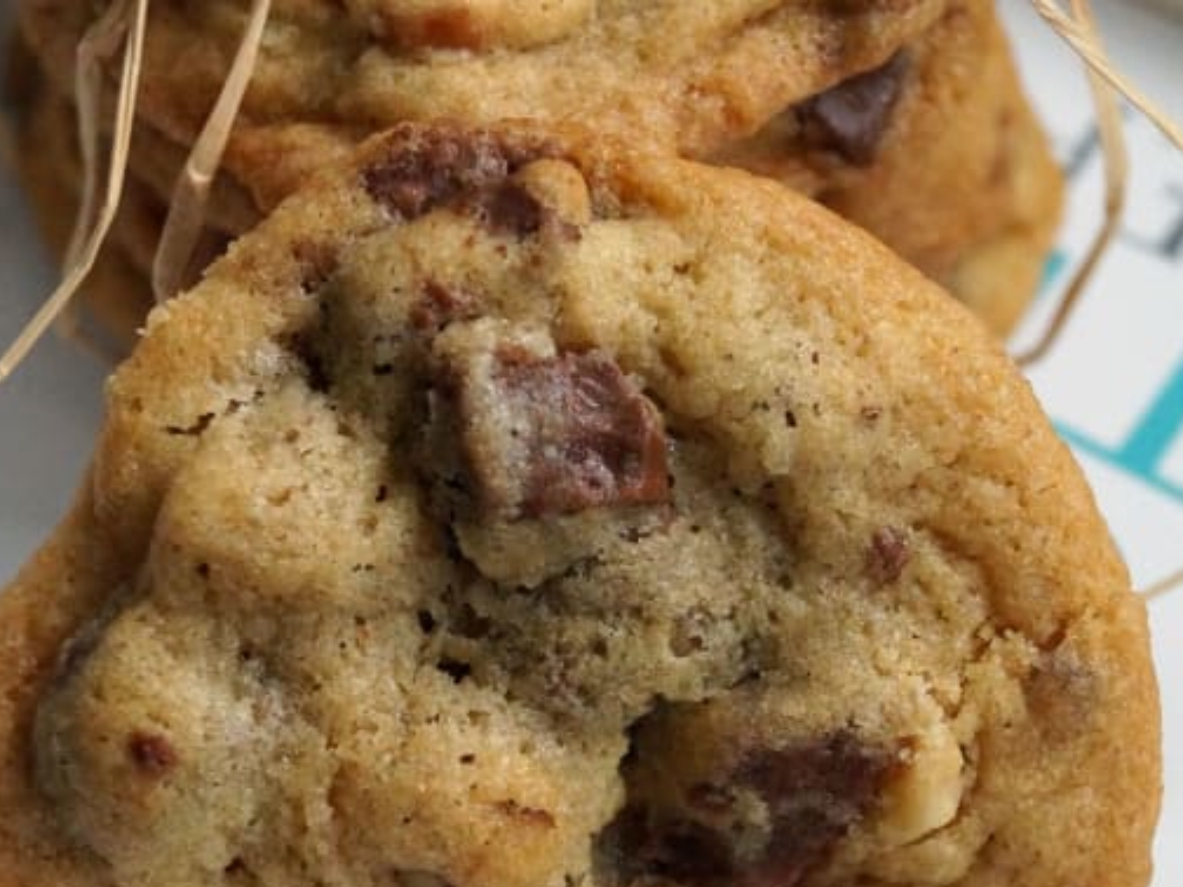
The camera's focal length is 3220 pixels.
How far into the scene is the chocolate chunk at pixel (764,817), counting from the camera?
Measured from the camera, the chocolate chunk at pixel (764,817) is 207 millimeters away.

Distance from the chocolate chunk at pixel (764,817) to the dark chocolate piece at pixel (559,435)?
The Euclidean distance from the dark chocolate piece at pixel (559,435) to the chocolate chunk at pixel (764,817) measures 28 millimeters.

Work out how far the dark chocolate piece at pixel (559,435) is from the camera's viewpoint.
The depth of the dark chocolate piece at pixel (559,435) is 201 millimeters.

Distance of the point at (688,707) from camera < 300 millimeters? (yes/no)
Yes.

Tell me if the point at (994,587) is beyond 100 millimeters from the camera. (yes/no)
Yes.

